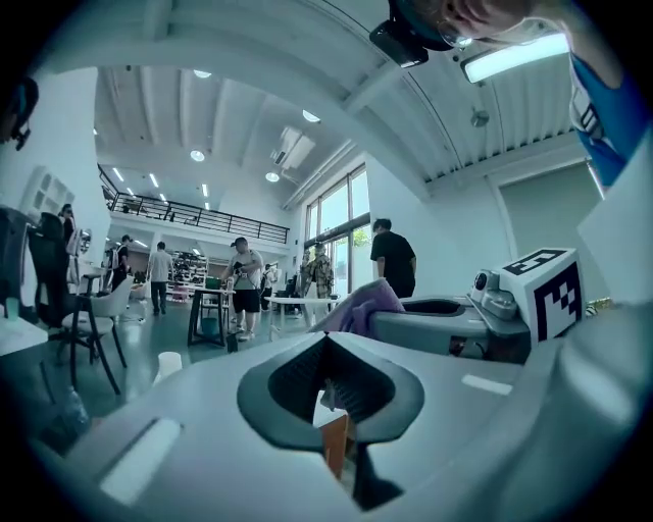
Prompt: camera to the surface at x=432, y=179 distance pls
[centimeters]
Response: 225

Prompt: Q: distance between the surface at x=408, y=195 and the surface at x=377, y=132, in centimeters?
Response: 167

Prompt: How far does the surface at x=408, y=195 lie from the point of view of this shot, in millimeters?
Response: 2668

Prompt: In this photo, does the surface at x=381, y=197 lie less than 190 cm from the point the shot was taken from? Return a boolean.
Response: false

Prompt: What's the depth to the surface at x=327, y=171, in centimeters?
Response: 509

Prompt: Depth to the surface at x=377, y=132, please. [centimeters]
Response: 137

